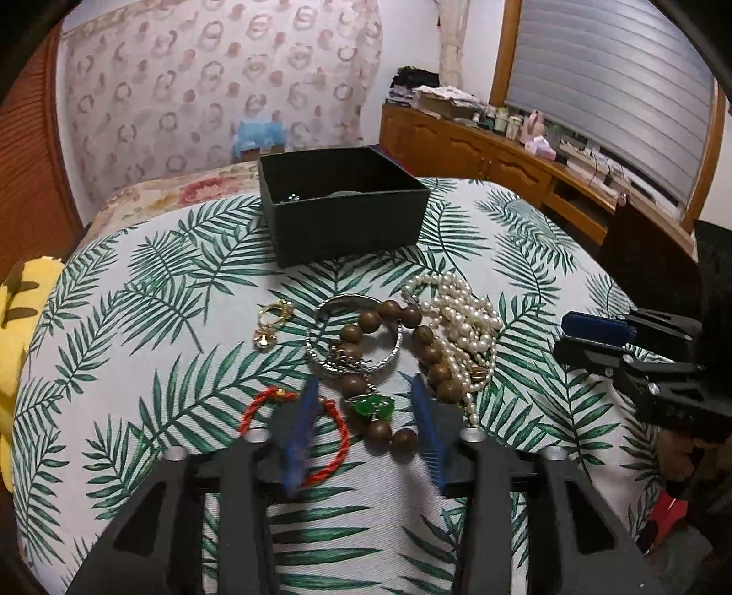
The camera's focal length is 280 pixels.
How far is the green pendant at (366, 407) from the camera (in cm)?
13.7
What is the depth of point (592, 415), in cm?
14.6
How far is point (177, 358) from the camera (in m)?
0.149
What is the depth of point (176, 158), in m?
1.412
